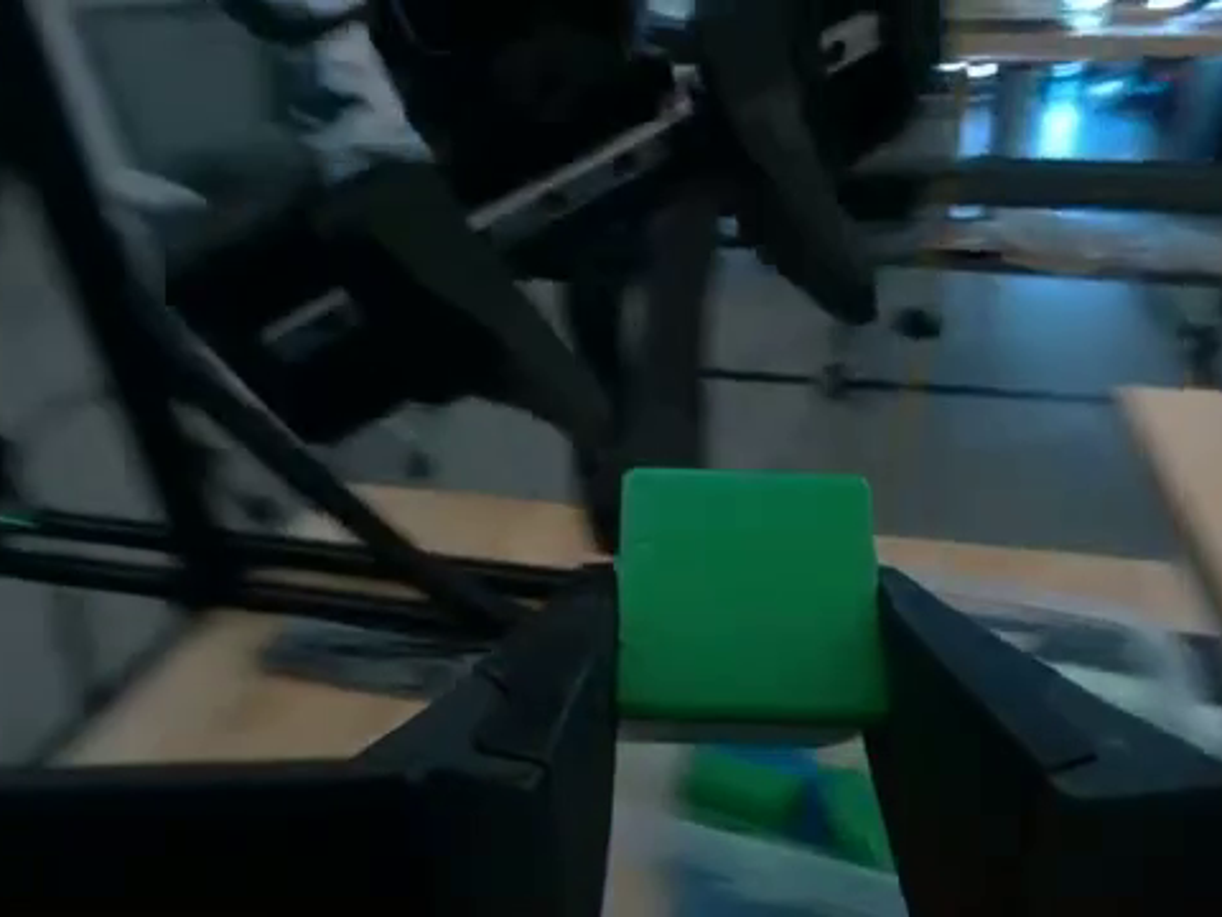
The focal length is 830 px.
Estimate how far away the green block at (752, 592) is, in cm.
9.2
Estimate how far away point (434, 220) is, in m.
0.161
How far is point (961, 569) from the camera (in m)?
0.659
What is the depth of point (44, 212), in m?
0.507
